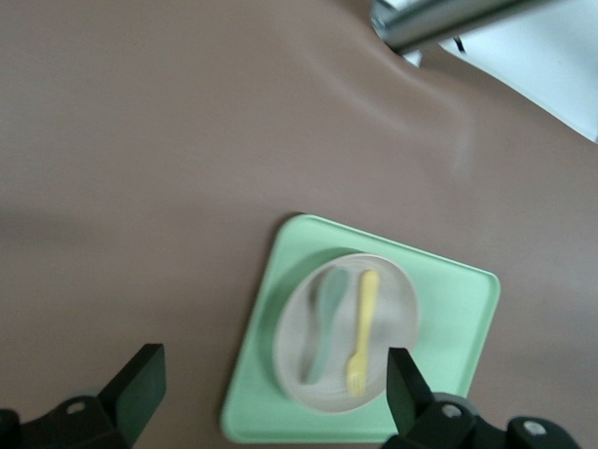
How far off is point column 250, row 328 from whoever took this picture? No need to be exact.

Looks like 16in.

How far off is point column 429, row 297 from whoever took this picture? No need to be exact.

Looks like 20in.

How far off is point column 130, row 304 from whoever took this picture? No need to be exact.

Looks like 14in.

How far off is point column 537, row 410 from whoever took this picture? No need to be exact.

Looks like 26in.

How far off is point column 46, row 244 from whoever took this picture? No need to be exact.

Looks like 13in.

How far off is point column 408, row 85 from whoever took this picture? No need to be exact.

Looks like 18in.

